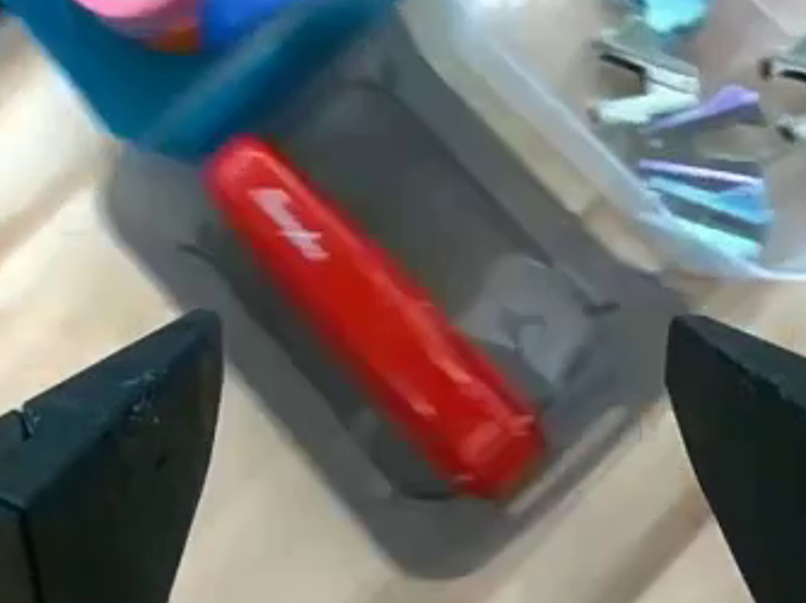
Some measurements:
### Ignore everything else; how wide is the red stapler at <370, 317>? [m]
0.041

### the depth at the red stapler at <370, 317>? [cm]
28.8

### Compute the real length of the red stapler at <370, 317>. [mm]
169

